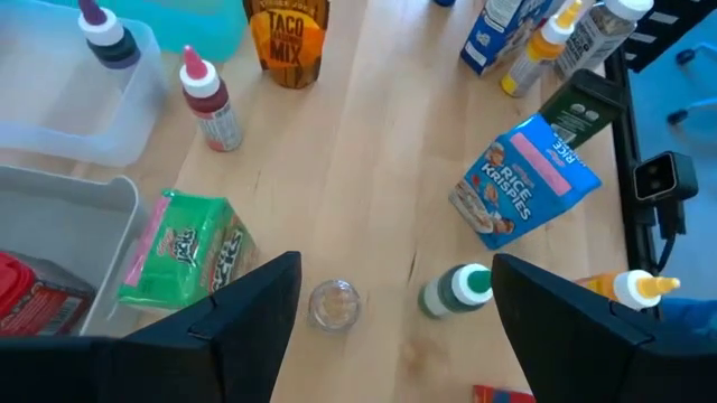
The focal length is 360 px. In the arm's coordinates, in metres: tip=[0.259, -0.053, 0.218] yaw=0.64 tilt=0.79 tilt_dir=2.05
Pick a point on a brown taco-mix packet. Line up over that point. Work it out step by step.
Brown taco-mix packet: pixel (287, 21)
Going straight down, the gripper lands at: (338, 327)
Gap right in the image ≈ -0.058 m
Gap up in the image ≈ 0.265 m
Image right, in the arm's axes = (cos(yaw), sin(yaw)) = (cos(0.64), sin(0.64)) = (0.802, 0.597)
Image up, in the arm's axes = (-sin(yaw), cos(yaw)) = (-0.597, 0.802)
Move = gap right × image right + gap up × image up = -0.058 × (0.802, 0.597) + 0.265 × (-0.597, 0.802) = (-0.205, 0.178) m
New position = tip + move = (0.259, -0.053) + (-0.205, 0.178) = (0.054, 0.125) m
Length of the move = √((-0.205)² + 0.178²) = 0.271 m
Already lined up (within 0.02 m)? 0.271 ≥ 0.02, so no
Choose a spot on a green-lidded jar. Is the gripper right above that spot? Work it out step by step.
Green-lidded jar: pixel (456, 292)
Going straight down, the gripper lands at: (338, 327)
Gap right in the image ≈ 0.079 m
Gap up in the image ≈ 0.021 m
Image right, in the arm's axes = (cos(yaw), sin(yaw)) = (cos(0.64), sin(0.64)) = (0.802, 0.597)
Image up, in the arm's axes = (-sin(yaw), cos(yaw)) = (-0.597, 0.802)
Move = gap right × image right + gap up × image up = 0.079 × (0.802, 0.597) + 0.021 × (-0.597, 0.802) = (0.051, 0.064) m
New position = tip + move = (0.259, -0.053) + (0.051, 0.064) = (0.310, 0.011) m
Length of the move = √(0.051² + 0.064²) = 0.082 m
Lined up (within 0.02 m)? 0.082 ≥ 0.02, so no
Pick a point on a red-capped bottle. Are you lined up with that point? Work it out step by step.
Red-capped bottle: pixel (203, 83)
Going straight down, the gripper lands at: (338, 327)
Gap right in the image ≈ -0.115 m
Gap up in the image ≈ 0.175 m
Image right, in the arm's axes = (cos(yaw), sin(yaw)) = (cos(0.64), sin(0.64)) = (0.802, 0.597)
Image up, in the arm's axes = (-sin(yaw), cos(yaw)) = (-0.597, 0.802)
Move = gap right × image right + gap up × image up = -0.115 × (0.802, 0.597) + 0.175 × (-0.597, 0.802) = (-0.197, 0.072) m
New position = tip + move = (0.259, -0.053) + (-0.197, 0.072) = (0.062, 0.019) m
Length of the move = √((-0.197)² + 0.072²) = 0.210 m
Lined up (within 0.02 m)? 0.210 ≥ 0.02, so no
